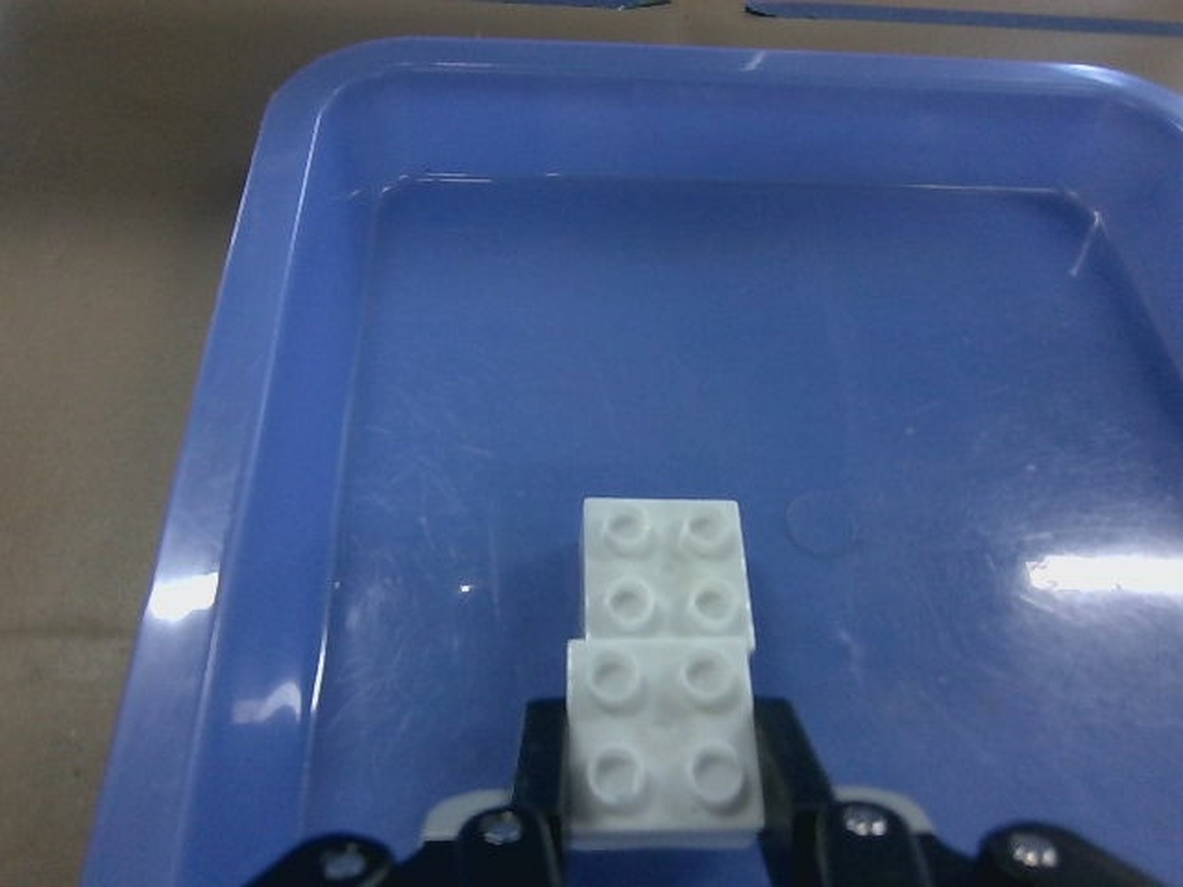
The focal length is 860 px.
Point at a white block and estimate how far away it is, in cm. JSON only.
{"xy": [662, 558], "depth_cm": 16.5}
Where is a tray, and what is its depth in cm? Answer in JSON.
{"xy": [860, 296], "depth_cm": 23.5}
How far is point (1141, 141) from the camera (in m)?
0.245
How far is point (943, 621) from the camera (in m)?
0.185
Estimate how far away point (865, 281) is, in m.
0.238
